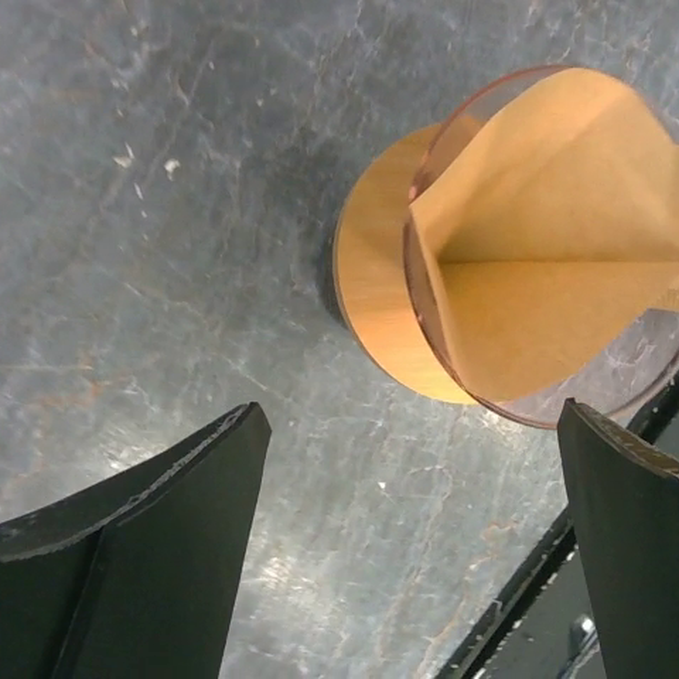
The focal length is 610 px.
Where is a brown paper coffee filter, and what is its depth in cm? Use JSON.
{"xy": [556, 218], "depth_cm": 23.0}
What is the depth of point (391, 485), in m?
0.406
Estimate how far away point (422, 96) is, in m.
0.396
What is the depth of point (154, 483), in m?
0.093
